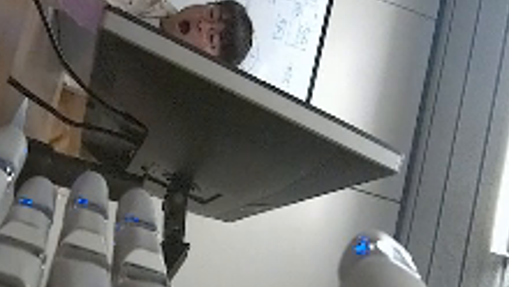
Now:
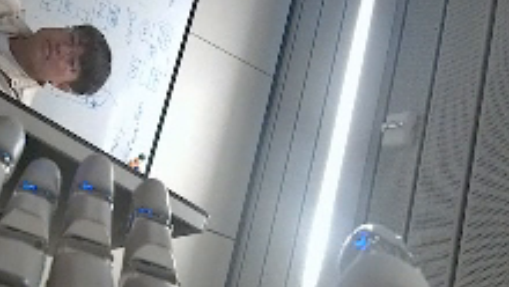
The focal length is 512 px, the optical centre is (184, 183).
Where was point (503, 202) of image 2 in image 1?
out of view
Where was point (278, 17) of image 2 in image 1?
out of view
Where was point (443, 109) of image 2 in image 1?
out of view
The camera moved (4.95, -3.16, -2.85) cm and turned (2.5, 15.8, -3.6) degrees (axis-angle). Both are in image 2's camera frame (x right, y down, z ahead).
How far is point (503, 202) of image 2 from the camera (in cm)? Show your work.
In image 1: out of view, so can't triangulate
Depth by eye ~ 149.6 cm
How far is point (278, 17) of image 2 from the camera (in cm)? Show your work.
In image 1: out of view, so can't triangulate
Depth by eye ~ 274.5 cm
